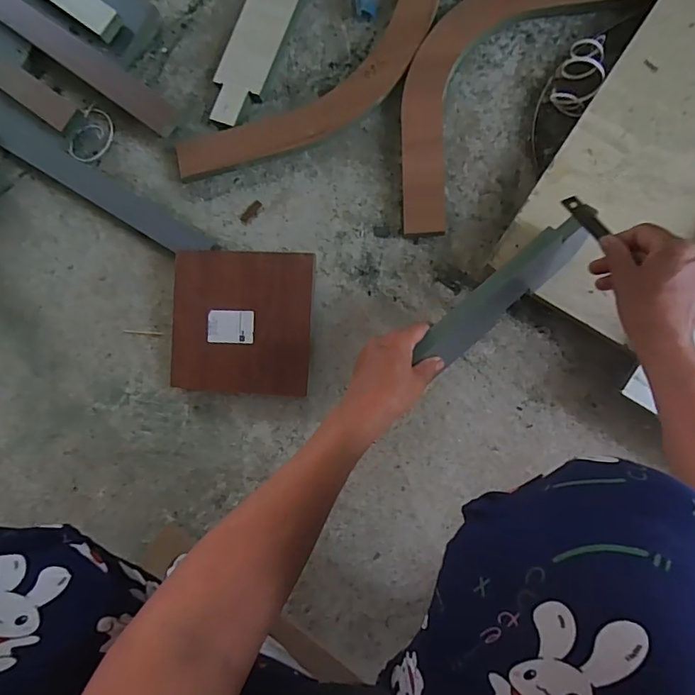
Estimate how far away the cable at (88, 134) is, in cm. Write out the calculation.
Opposite edges: (103, 110), (81, 162)
Real size: about 7.9 cm
Size in pixels = sqrt((103 - 81)^2 + (162 - 110)^2) = 56 px
Focal length: about 490 px
Distance from the camera = focal length * real size / size in pixels = 490 * 7.9 / 56 = 69.1 cm
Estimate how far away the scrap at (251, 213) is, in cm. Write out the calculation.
Opposite edges: (260, 202), (242, 223)
Real size: about 3.7 cm
Size in pixels = sqrt((260 - 242)^2 + (223 - 202)^2) = 28 px
Distance from the camera = focal length * real size / size in pixels = 490 * 3.7 / 28 = 64.8 cm
